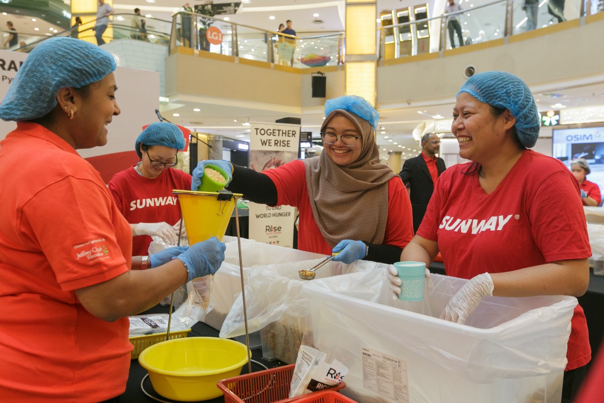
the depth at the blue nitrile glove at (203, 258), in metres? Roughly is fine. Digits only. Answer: 1.8
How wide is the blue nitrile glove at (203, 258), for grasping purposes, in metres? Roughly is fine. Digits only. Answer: 0.1
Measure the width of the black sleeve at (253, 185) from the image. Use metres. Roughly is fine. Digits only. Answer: 0.1
